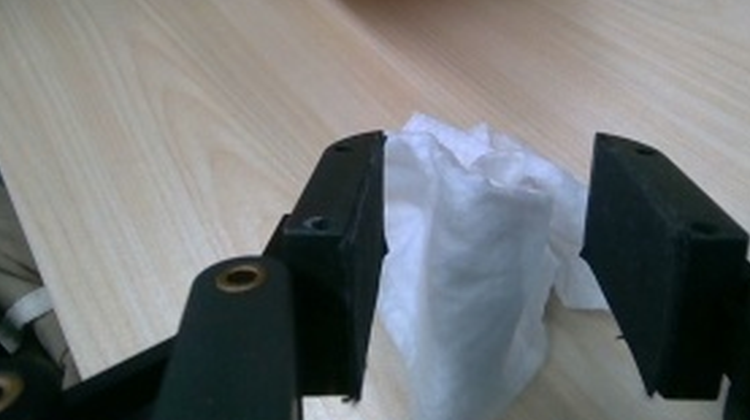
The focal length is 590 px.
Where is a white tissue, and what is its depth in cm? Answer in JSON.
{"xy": [483, 204], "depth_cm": 12.0}
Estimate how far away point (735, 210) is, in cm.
16.6
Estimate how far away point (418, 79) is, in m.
0.214
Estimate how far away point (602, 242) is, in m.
0.094
